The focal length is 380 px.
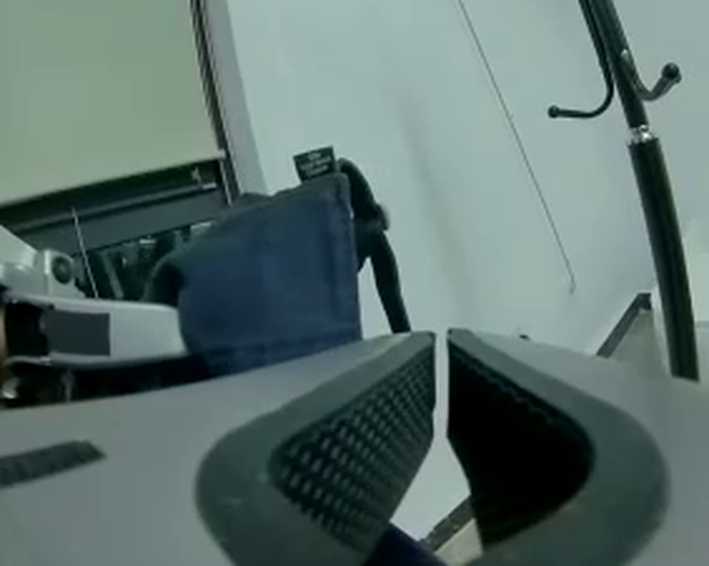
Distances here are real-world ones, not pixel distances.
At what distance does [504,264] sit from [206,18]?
1111mm

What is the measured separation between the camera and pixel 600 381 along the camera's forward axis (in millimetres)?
77

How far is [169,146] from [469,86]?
2.902 ft

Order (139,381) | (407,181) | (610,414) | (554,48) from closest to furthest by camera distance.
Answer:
(610,414)
(139,381)
(407,181)
(554,48)

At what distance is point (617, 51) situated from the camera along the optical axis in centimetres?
38.8

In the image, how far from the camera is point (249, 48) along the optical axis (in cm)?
72.1

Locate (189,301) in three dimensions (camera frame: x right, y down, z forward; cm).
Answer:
(-6.9, 1.0, 16.4)

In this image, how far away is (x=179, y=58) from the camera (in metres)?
0.842

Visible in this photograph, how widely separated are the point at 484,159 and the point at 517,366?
111.4cm

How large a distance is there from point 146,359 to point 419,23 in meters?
1.110

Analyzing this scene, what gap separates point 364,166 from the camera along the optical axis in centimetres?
88.3

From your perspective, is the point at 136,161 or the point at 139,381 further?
the point at 136,161

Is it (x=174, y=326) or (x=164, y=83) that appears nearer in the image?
(x=174, y=326)

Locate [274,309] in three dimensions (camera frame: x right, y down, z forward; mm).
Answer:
(-32, 11, 160)

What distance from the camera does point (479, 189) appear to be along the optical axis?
1.065 metres

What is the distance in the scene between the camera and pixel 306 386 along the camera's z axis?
0.289 ft

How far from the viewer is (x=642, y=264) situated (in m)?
1.547

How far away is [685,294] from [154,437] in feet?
2.282

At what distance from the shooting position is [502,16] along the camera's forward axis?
108.0cm

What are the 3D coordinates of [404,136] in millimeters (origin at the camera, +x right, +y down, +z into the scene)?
(124, -376, 928)

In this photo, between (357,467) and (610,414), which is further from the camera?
(357,467)

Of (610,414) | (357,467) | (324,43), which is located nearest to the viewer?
(610,414)

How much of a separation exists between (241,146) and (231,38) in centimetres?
24.2
